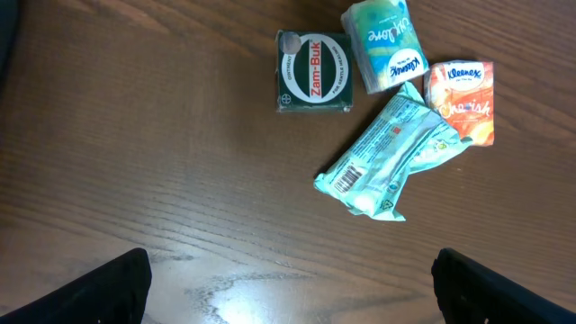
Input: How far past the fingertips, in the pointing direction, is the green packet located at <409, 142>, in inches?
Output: 6 in ahead.
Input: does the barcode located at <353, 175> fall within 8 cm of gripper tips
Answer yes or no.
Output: no
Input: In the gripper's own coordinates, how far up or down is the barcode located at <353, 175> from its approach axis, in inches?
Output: Move the gripper 2 in down.
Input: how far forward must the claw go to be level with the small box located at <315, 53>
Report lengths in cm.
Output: 18 cm along the approach axis.
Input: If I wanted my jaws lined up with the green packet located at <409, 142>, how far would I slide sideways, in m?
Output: I'd say 0.10 m right.
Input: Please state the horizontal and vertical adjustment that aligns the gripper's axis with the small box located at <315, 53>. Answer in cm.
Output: You'd move 2 cm right and 5 cm up.
